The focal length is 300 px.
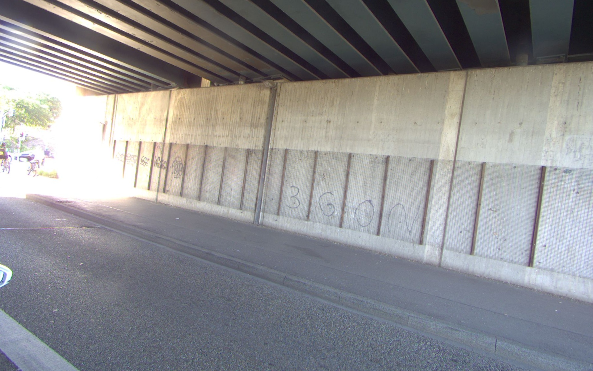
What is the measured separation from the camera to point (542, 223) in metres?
6.22

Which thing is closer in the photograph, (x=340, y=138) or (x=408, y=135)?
(x=408, y=135)

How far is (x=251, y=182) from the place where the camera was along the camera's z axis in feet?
33.3

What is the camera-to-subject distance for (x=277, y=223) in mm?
9526

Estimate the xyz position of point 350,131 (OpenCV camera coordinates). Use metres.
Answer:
(1.46, -1.65, 8.43)

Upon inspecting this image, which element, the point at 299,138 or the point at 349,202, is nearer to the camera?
the point at 349,202

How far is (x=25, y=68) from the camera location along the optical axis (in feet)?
48.5

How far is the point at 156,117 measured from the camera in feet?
43.0

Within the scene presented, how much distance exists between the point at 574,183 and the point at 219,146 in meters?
9.76

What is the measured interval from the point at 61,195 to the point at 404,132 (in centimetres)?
1208

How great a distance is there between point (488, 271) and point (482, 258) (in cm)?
29

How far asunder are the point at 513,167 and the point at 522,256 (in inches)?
71.5

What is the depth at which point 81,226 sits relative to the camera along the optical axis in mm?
7456

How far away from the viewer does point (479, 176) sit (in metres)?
6.81

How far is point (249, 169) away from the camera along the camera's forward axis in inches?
402

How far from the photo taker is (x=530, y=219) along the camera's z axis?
6310 millimetres

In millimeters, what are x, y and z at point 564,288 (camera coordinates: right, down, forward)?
(5218, 1777, 5967)

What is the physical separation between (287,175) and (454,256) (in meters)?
4.99

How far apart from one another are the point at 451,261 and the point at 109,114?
16.1 m

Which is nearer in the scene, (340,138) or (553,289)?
(553,289)

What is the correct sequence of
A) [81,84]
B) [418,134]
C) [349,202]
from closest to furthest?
[418,134], [349,202], [81,84]

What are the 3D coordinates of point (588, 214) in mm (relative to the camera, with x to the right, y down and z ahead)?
(5587, 378, 5855)

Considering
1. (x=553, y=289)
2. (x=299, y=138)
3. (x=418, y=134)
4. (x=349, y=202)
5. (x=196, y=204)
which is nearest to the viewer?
(x=553, y=289)
